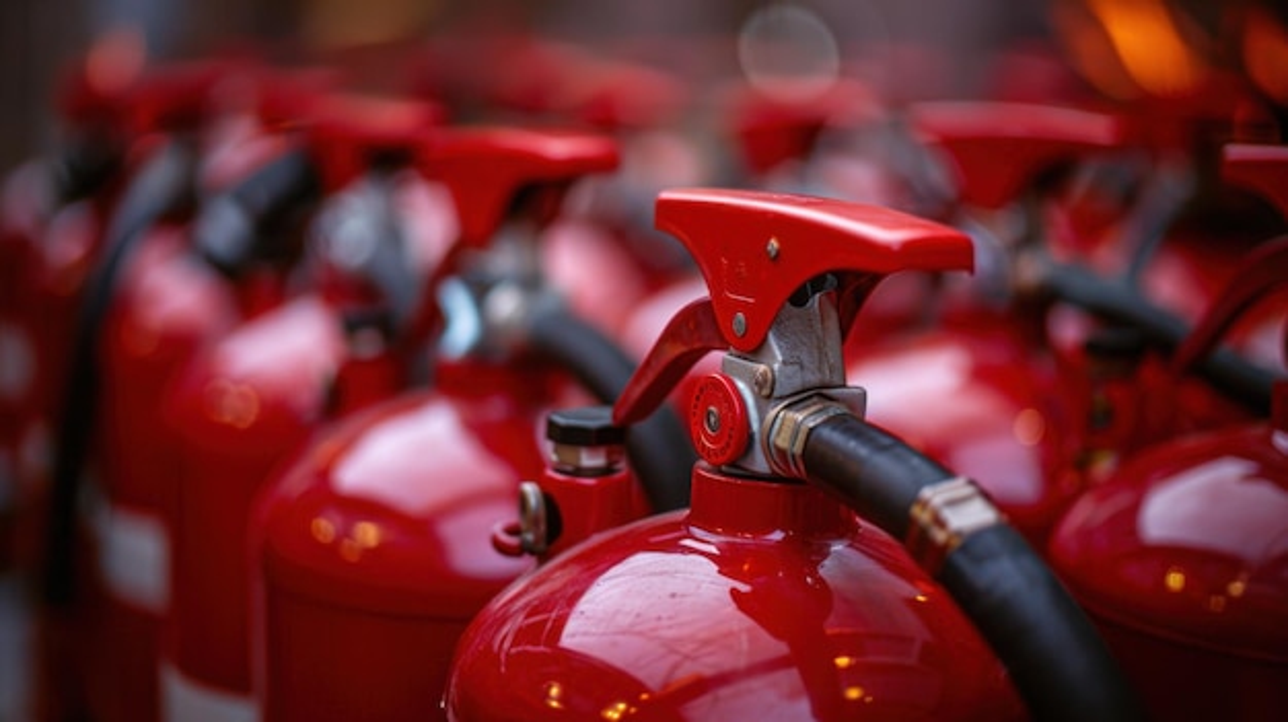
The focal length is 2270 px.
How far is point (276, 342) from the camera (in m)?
1.130
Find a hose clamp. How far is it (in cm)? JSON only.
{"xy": [947, 521], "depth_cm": 66.7}
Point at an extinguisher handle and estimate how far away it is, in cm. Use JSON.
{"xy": [774, 270], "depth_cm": 72.2}
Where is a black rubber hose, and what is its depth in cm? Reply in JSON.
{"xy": [83, 363], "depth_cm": 135.1}
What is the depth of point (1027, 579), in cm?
66.0
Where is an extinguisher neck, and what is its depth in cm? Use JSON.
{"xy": [766, 507], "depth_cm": 73.8}
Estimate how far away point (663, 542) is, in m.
0.745
